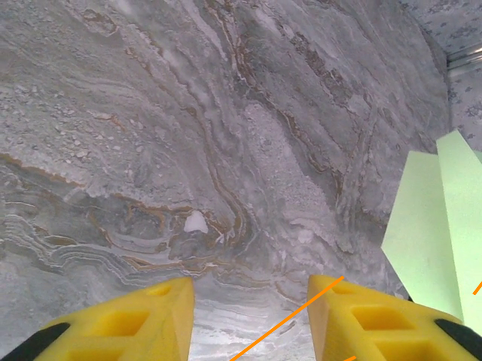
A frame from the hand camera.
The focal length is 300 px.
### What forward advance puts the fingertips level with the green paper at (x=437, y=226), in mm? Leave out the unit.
146

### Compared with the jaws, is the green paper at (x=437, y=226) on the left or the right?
right

